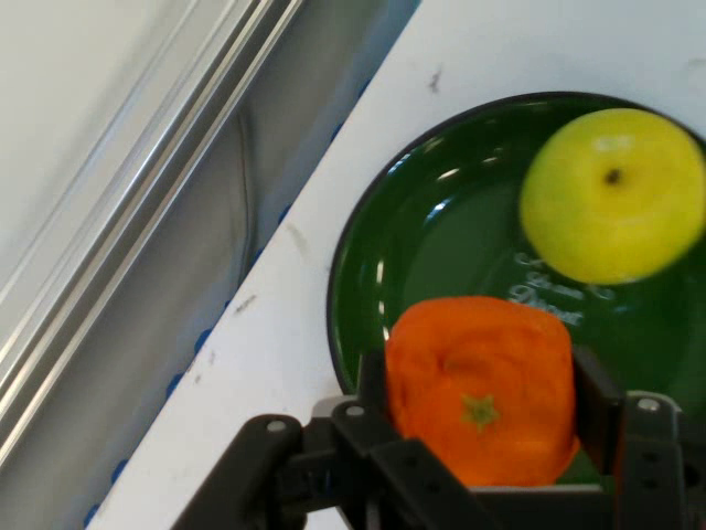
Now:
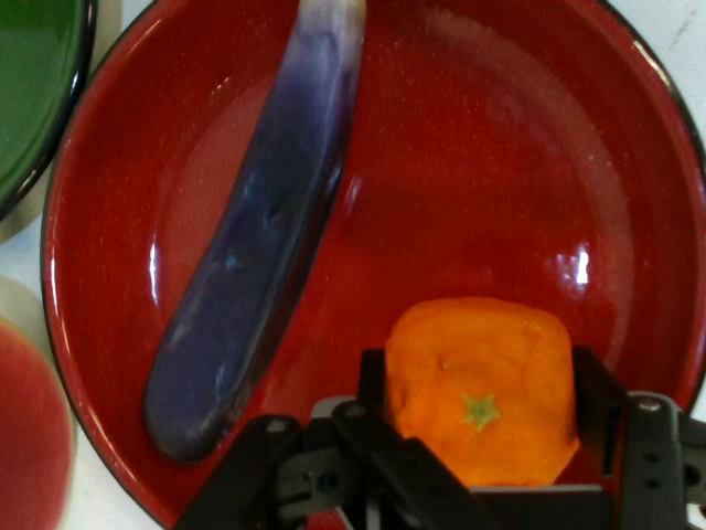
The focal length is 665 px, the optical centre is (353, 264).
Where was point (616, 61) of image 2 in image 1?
out of view
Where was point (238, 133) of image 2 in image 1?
out of view
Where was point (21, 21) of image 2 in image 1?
[661, 332]
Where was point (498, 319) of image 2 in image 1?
moved
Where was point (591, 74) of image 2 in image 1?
out of view
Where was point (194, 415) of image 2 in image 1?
out of view
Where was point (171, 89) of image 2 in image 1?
out of view
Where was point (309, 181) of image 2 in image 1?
out of view
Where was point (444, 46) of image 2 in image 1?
out of view
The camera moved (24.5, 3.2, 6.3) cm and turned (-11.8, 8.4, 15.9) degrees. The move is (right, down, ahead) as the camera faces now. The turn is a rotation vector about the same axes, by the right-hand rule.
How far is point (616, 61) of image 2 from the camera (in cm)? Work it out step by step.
In image 1: out of view, so can't triangulate
Estimated depth ≈ 23.1 cm
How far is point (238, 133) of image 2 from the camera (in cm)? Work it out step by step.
In image 1: out of view, so can't triangulate
Estimated depth ≈ 28.1 cm
